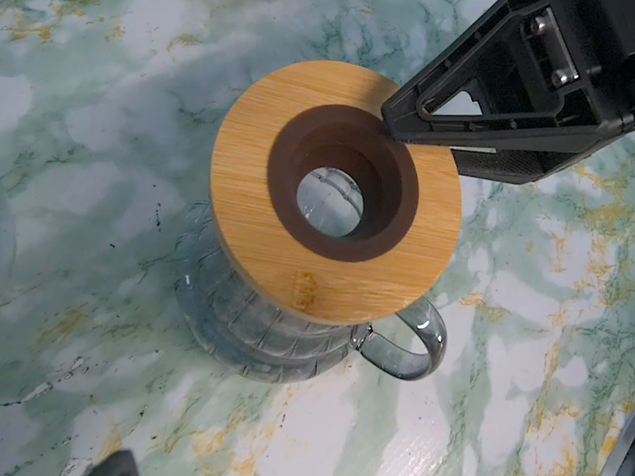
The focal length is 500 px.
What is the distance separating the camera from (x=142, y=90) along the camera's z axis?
29.6 centimetres

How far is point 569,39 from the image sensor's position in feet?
0.572

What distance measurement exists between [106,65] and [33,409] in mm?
170

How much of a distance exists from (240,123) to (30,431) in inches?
6.04

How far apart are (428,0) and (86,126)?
0.284 metres

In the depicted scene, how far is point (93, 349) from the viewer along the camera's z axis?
9.92 inches

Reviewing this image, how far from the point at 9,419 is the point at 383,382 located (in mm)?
176

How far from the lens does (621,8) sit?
0.519ft

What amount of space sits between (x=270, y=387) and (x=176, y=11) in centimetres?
22.2

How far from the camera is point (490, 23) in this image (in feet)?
0.627

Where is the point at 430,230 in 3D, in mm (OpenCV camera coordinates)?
(48, -3, 201)

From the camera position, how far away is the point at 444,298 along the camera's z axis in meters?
0.323

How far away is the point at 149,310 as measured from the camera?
0.264 meters

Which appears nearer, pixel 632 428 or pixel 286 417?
pixel 286 417

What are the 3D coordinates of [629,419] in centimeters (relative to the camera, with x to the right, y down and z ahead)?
(22.5, 12.1, 34.4)

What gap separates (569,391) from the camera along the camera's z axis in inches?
13.17

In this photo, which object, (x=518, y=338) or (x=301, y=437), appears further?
(x=518, y=338)

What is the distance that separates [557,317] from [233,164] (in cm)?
27.4

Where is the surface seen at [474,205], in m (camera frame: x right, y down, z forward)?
(0.118, -0.023, 0.355)

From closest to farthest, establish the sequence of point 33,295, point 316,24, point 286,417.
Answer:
point 33,295 < point 286,417 < point 316,24

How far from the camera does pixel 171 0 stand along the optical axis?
0.320 m

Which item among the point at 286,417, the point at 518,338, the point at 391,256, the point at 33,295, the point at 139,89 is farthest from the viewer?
the point at 518,338
